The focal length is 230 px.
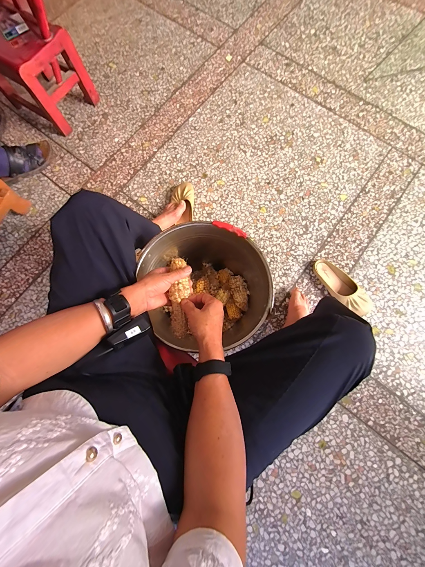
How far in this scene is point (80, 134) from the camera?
1.001 meters

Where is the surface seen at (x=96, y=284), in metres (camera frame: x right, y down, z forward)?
(-0.214, 0.001, 0.422)

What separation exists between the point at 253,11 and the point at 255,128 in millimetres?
682

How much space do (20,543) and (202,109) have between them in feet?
4.239

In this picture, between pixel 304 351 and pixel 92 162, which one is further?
pixel 92 162

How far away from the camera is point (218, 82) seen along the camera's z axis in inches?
41.44

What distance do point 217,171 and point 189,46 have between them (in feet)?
2.261

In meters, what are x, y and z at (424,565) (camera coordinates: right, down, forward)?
(0.626, 0.830, 0.676)

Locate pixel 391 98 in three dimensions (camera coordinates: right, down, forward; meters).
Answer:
(0.791, -0.819, 1.014)

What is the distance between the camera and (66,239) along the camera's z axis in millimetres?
429

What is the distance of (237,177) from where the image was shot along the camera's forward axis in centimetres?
95.4

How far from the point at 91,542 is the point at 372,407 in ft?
2.937

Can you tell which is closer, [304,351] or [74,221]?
[304,351]

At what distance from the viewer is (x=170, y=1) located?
1.146 meters

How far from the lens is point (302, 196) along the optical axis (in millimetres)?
929

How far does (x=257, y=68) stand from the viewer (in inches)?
42.01

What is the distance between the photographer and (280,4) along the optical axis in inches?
44.26

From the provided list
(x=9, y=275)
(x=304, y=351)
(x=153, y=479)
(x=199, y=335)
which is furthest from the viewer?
(x=9, y=275)

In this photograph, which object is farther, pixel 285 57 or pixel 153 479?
pixel 285 57

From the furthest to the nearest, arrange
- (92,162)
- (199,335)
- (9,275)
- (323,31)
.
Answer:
(323,31) → (92,162) → (9,275) → (199,335)

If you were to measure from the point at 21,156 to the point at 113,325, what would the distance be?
3.147 feet

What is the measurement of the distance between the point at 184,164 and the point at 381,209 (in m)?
0.824

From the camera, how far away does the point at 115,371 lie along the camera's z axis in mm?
400
